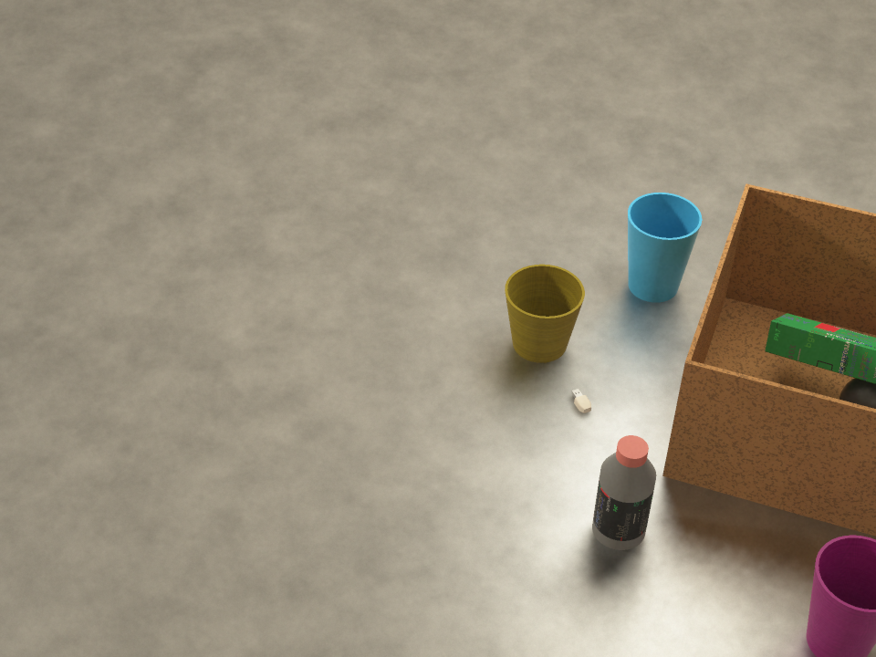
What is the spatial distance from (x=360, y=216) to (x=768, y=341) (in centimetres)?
54.1

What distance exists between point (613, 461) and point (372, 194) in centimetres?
60.1

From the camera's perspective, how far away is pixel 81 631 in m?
1.361

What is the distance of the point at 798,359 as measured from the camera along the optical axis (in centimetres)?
155.4

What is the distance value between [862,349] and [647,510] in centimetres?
30.4

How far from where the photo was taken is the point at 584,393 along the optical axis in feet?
5.243

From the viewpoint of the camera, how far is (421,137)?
6.346 ft

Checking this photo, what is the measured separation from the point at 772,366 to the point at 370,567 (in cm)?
52.8

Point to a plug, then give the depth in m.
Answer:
[581,401], 1.575 m

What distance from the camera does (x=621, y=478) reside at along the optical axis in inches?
54.36

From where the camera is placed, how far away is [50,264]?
5.695 ft

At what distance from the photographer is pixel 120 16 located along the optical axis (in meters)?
2.134

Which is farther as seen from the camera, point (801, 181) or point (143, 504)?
point (801, 181)

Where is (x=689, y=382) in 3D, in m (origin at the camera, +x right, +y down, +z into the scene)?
(0.247, 0.053, 1.412)

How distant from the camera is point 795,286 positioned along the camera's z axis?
166.4 cm

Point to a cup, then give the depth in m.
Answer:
[656,255], 1.645 m

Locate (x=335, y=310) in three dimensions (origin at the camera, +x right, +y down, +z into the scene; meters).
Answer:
(-0.120, -0.021, 1.687)

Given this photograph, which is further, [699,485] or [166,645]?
[699,485]

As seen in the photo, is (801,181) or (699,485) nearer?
(699,485)
